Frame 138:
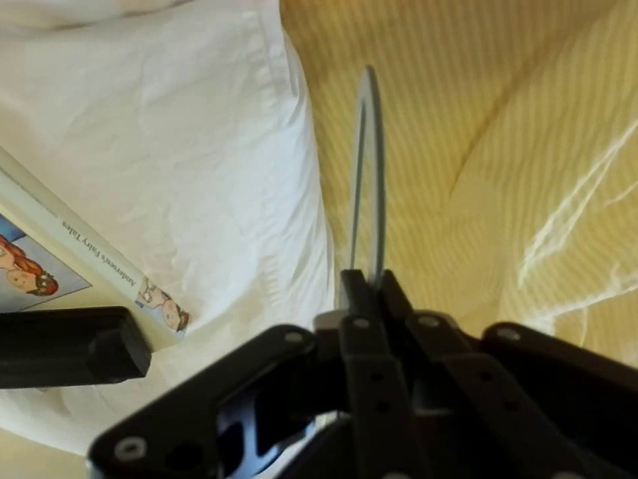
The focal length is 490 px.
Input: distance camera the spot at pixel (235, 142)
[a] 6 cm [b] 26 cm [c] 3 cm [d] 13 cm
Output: [b] 26 cm
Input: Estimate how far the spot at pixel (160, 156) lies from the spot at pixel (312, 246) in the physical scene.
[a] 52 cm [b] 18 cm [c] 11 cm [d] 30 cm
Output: [b] 18 cm
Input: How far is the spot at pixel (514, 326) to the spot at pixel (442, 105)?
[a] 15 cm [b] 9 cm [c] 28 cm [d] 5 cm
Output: [c] 28 cm
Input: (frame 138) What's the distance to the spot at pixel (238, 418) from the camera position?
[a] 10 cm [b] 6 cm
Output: [a] 10 cm
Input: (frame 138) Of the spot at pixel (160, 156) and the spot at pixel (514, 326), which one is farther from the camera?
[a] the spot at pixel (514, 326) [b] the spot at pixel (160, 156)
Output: [b] the spot at pixel (160, 156)
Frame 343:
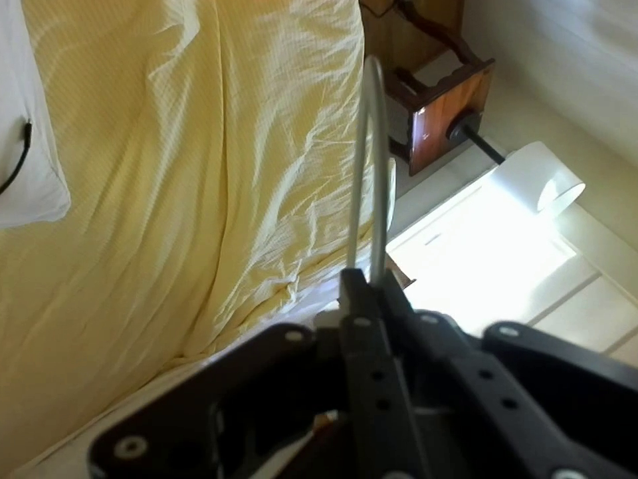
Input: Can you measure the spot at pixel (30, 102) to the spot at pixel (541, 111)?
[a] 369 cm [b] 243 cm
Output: [b] 243 cm
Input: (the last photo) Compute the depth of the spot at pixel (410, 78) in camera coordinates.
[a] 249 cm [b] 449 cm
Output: [a] 249 cm
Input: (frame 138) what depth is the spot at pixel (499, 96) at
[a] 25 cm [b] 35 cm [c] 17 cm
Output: [b] 35 cm
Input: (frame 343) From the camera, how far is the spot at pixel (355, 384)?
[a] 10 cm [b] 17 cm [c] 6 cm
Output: [a] 10 cm
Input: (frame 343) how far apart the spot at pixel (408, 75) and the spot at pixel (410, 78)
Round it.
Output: 3 cm.
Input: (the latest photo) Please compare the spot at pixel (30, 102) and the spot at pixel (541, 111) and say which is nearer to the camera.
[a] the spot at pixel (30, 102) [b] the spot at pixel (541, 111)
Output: [a] the spot at pixel (30, 102)
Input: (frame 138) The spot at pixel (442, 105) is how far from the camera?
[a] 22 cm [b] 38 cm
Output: [b] 38 cm
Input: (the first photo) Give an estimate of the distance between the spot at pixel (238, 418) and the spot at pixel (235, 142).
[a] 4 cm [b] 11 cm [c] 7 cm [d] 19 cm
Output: [d] 19 cm
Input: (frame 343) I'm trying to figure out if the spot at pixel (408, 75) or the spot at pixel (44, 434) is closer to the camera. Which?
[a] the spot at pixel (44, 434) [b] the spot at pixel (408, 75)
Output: [a] the spot at pixel (44, 434)
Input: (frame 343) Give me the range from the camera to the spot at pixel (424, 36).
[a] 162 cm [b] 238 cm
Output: [b] 238 cm
